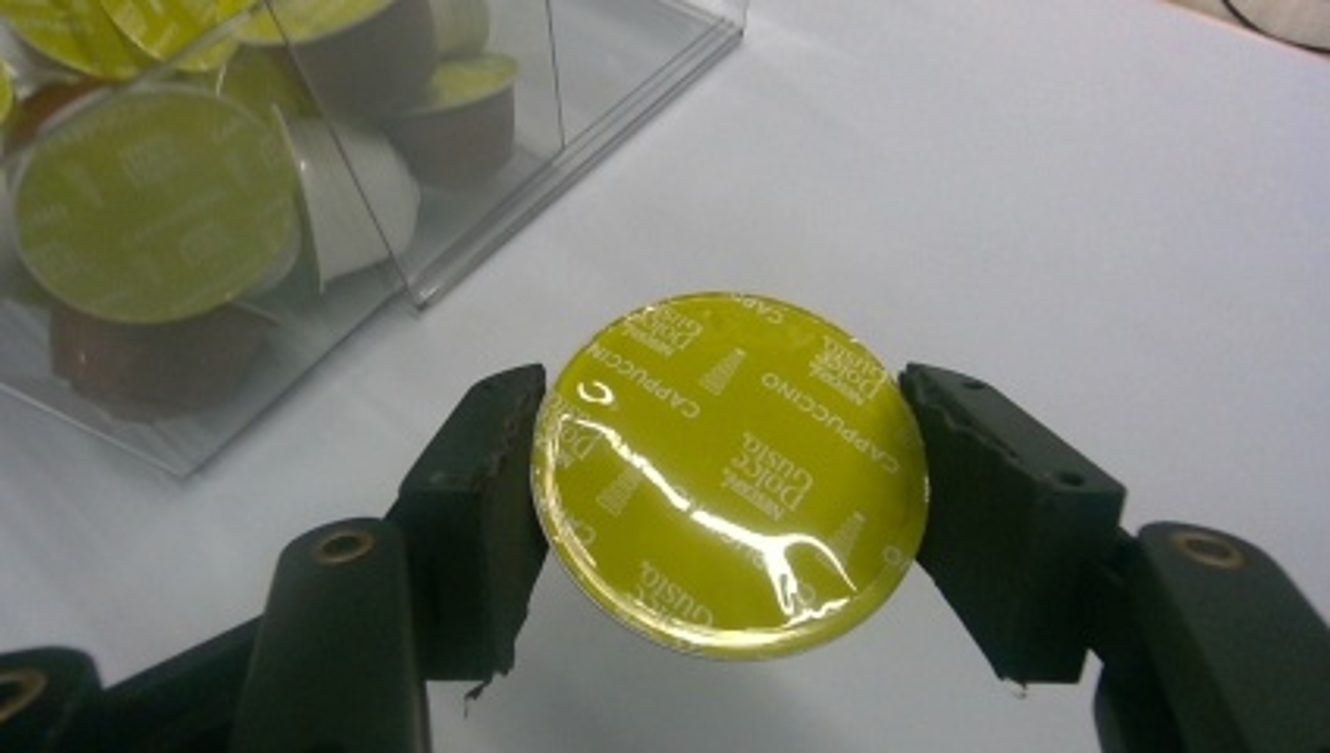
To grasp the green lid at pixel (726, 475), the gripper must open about 5.0cm.
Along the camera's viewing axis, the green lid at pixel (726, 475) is 8.8cm out.
